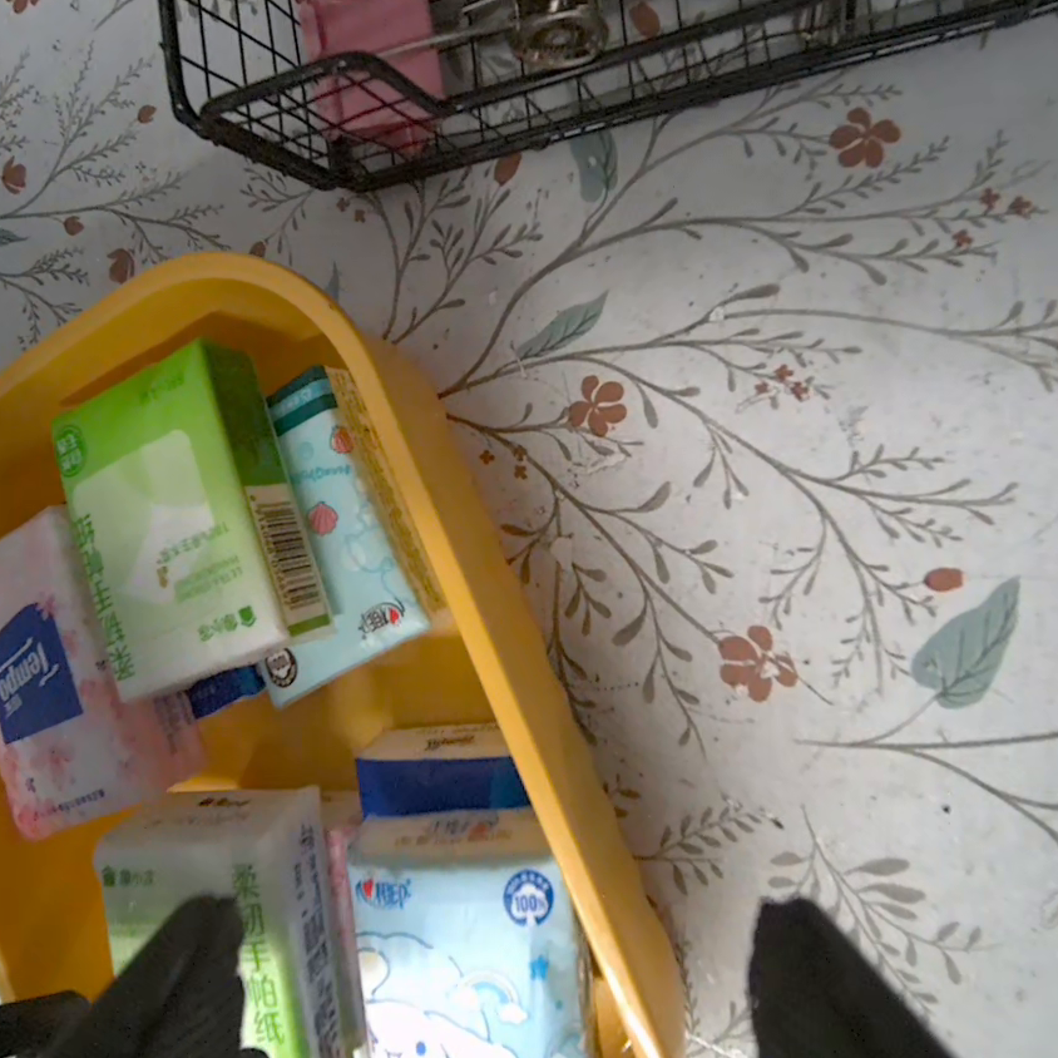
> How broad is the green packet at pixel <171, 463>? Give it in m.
0.057 metres.
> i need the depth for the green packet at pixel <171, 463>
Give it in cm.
21.0 centimetres.
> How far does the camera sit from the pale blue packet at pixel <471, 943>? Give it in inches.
7.4 inches.
